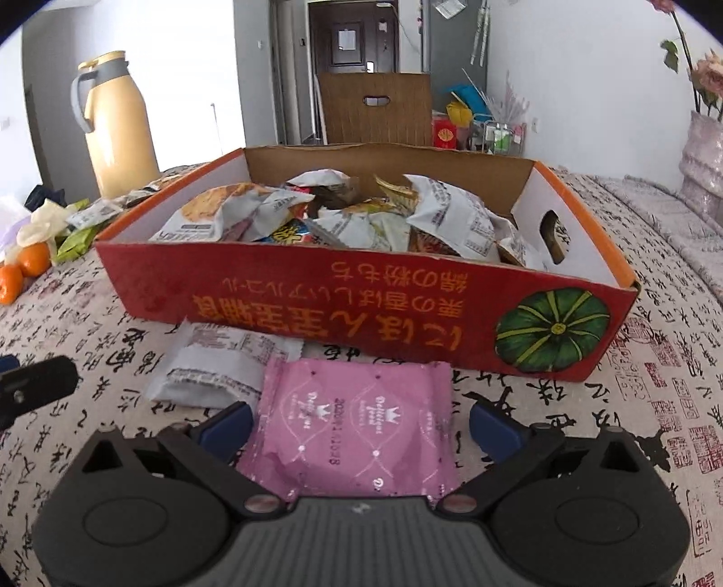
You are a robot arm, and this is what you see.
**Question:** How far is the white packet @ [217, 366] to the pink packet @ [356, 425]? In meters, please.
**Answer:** 0.082 meters

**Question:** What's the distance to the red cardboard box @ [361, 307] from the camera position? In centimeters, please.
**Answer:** 16.0 centimeters

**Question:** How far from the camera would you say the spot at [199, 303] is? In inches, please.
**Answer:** 7.3 inches

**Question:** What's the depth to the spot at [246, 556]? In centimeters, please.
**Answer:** 4.1 centimeters

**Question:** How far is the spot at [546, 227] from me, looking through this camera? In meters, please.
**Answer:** 0.240 meters

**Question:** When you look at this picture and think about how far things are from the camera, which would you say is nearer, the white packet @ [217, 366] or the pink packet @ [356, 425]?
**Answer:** the pink packet

